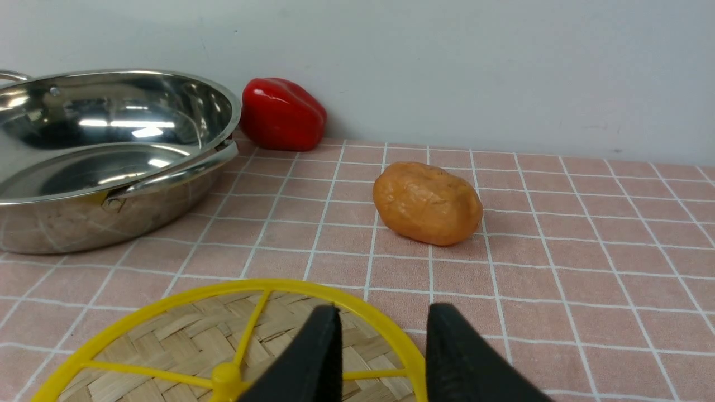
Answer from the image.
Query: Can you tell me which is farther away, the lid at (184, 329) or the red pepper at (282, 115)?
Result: the red pepper
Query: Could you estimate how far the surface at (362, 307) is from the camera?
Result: 12.7 inches
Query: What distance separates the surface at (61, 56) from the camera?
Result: 21.2 inches
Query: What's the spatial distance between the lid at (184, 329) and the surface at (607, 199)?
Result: 14.7 inches
